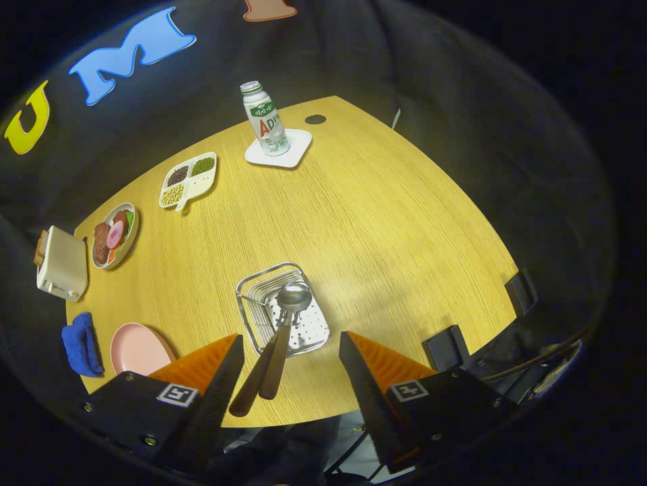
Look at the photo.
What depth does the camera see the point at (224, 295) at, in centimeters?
30.8

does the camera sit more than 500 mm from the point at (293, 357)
nope

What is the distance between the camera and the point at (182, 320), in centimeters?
29.1

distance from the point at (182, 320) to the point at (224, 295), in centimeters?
9.9

